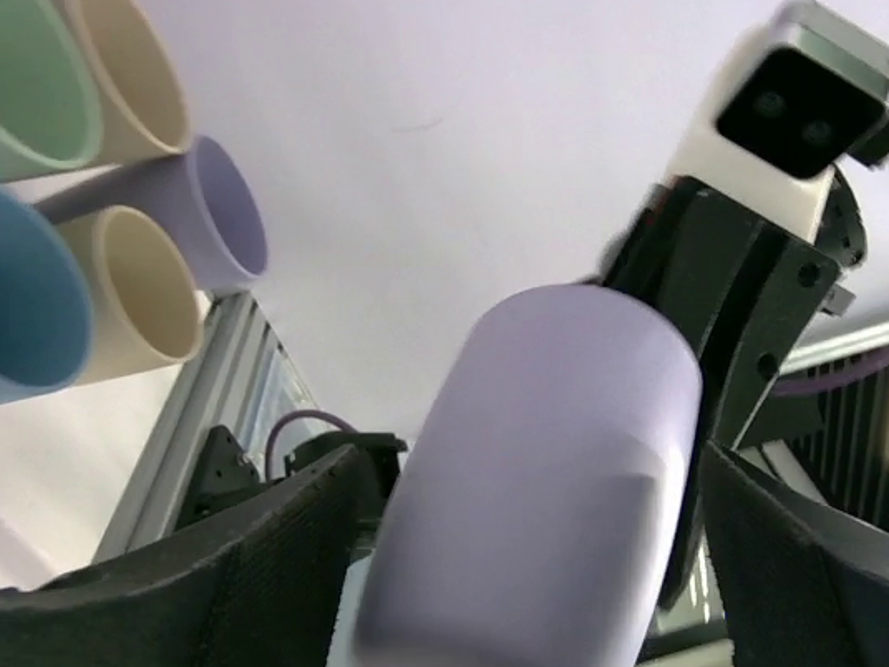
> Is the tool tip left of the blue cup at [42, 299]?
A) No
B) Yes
A
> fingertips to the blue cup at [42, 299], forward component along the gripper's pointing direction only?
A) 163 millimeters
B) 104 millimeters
B
